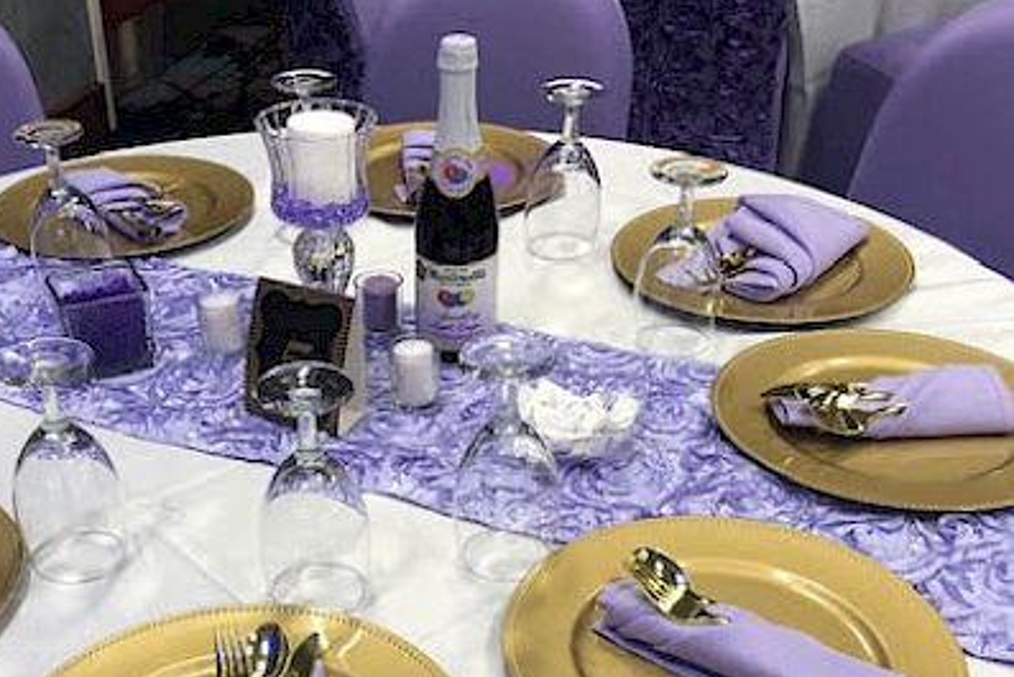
Q1. Which would the camera see as farther away: the lavender folded napkin located at (754, 662) or the silverware set located at (841, 404)?
A1. the silverware set

Q2. If you measured the wine glass located at (504, 468) with a tape, what would you get along its longest side?
A2. ~0.19 meters

Q3. Teleop here, how wide is the wine glass located at (504, 468) so I can set the jaws?
A3. ~0.07 meters

